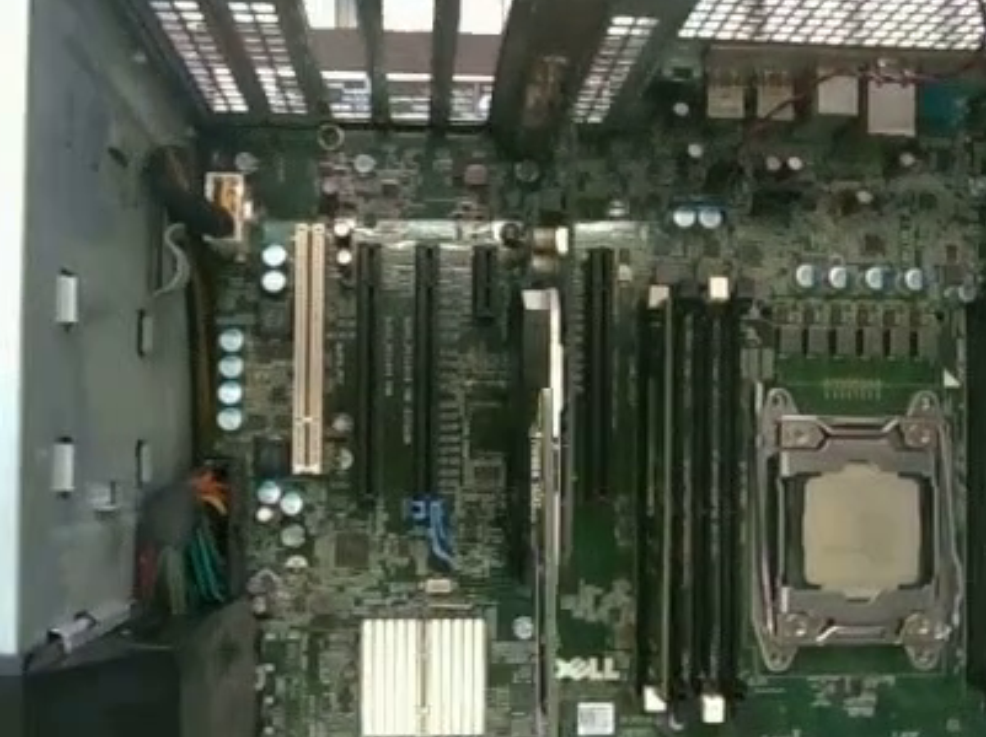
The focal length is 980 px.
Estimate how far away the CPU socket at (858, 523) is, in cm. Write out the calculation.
Physical span ≈ 8.2 cm
Endpoints: (858, 418), (858, 644)
Span in pixels = 644 − 418 = 226 px
Distance = focal length × physical span ÷ span in pixels = 980 × 8.2 ÷ 226 = 35.6 cm
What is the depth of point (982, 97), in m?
0.351
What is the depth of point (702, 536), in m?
0.351
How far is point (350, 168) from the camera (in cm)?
34.7
